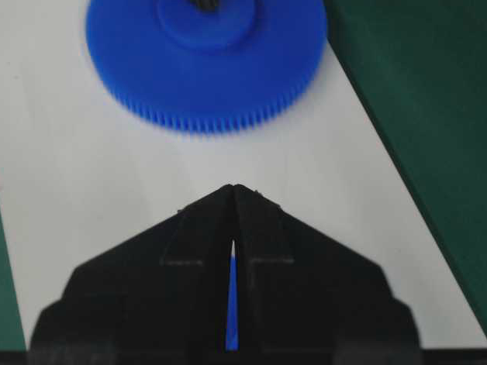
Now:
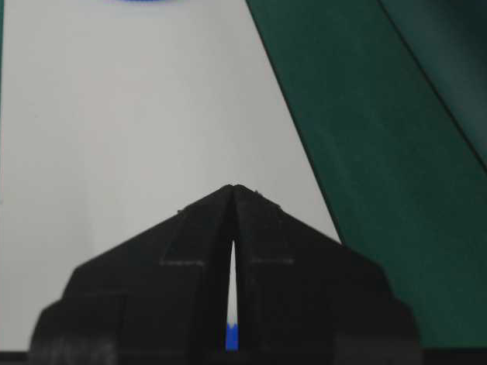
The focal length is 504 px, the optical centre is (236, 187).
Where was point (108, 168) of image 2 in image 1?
[107, 123]
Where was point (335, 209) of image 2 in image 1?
[374, 113]
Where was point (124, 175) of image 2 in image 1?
[126, 128]
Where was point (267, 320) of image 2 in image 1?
on the gripper
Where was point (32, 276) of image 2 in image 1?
[53, 264]
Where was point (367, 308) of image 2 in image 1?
on the gripper
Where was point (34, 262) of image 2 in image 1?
[51, 248]
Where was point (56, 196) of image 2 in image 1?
[58, 169]
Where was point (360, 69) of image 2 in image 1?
out of view
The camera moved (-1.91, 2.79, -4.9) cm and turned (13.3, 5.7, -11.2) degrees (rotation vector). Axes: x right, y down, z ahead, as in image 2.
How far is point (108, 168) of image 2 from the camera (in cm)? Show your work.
Match in image 1: (107, 123)
Lens distortion: small
Corrected for the turn = (107, 123) rotated by (-13.3, -5.7, 11.2) degrees = (57, 210)
Shift in x = 57 − 108 = -51 px
Pixels from centre = 57 − 236 = -179 px
Depth = (focal length × move right − pixels from centre × move ahead) ÷ shift = (504 × (-1.91) − (-179) × (-4.9)) ÷ (-51) = (-962.64 − 877.1) ÷ (-51) = -1839.74 ÷ (-51) = 36.1 cm
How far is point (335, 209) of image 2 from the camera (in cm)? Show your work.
Match in image 1: (374, 113)
Lens distortion: small
Corrected for the turn = (374, 113) rotated by (-13.3, -5.7, 11.2) degrees = (321, 253)
Shift in y = 253 − 209 = 44 px
Pixels from centre = 253 − 187 = 66 px
Depth = (focal length × move down − pixels from centre × move ahead) ÷ shift = (504 × 2.79 − 66 × (-4.9)) ÷ 44 = (1406.16 − (-323.4)) ÷ 44 = 1729.56 ÷ 44 = 39.3 cm
